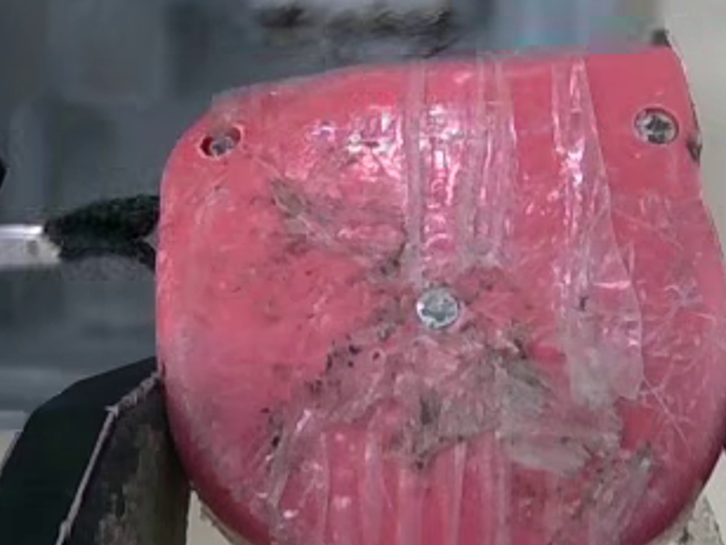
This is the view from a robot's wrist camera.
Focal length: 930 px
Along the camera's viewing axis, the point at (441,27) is 14.8 centimetres out.
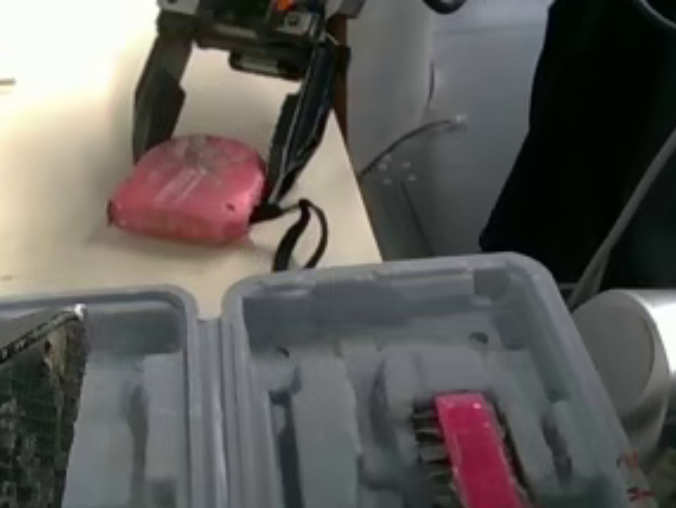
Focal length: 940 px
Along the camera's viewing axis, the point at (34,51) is 49.5 centimetres out.
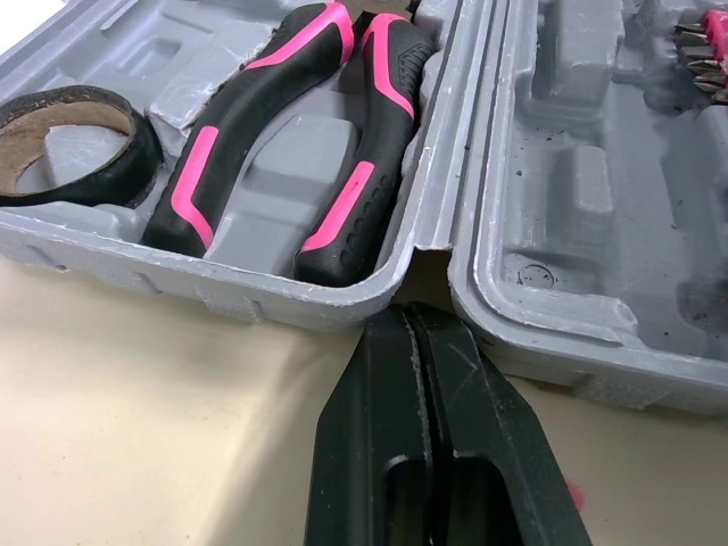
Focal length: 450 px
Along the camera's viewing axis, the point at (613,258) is 10.1 centimetres out.
